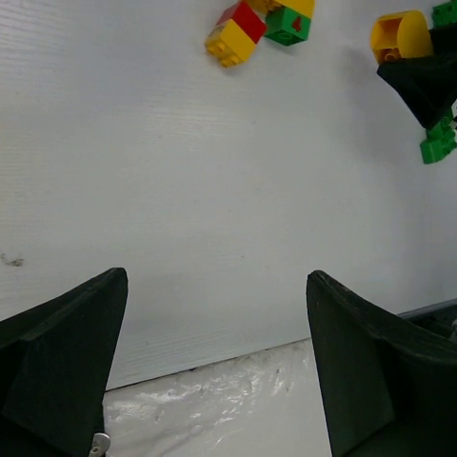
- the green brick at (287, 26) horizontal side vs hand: right
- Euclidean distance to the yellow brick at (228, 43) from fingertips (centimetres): 23.7
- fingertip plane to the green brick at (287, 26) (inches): 10.7
